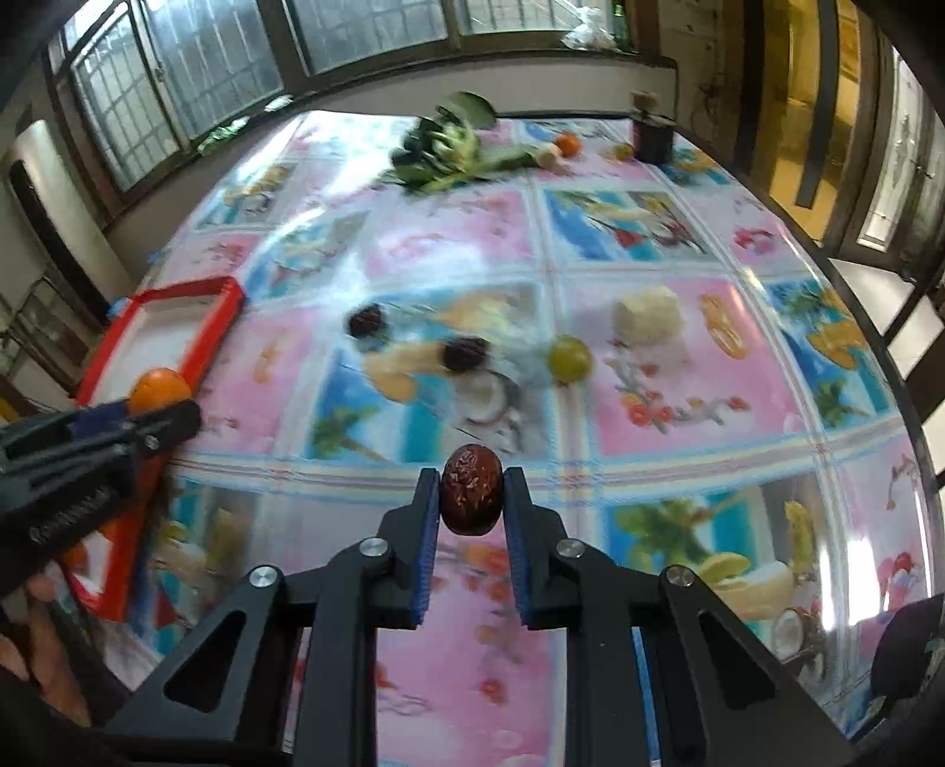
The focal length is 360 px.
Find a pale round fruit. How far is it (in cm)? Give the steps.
Pixel: (569, 358)
Edges: (561, 383), (579, 338)
Size in pixels = sqrt((579 - 561)^2 + (383 - 338)^2) = 48 px
Physical size: about 2.4 cm
Depth = focal length * physical size / size in pixels = 360 * 2.4 / 48 = 18.0 cm
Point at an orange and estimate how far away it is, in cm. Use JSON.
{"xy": [162, 387], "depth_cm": 12.3}
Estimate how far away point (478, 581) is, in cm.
13.5
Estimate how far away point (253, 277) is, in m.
0.309
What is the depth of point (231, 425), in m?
0.204
